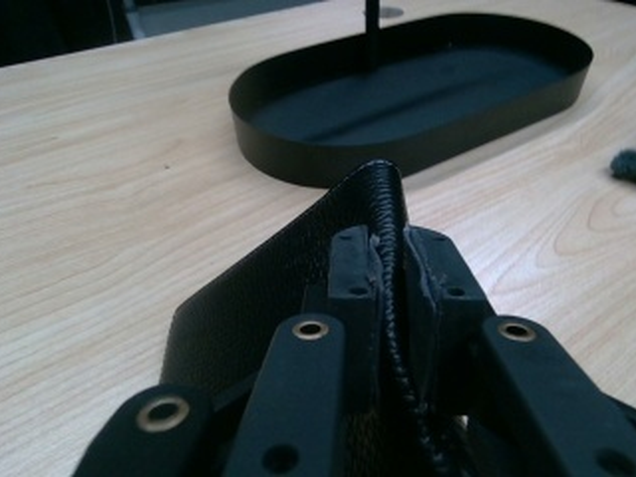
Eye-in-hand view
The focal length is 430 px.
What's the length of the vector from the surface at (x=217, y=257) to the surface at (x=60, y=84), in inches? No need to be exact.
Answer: Roughly 11 inches.
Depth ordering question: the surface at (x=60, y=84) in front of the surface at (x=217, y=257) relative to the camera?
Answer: no
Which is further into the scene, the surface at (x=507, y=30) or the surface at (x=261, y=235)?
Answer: Farther: the surface at (x=507, y=30)
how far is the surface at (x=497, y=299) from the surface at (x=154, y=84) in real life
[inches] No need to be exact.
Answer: Just about 13 inches.
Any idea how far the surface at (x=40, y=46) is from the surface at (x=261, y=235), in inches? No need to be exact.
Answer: Looks like 60 inches.
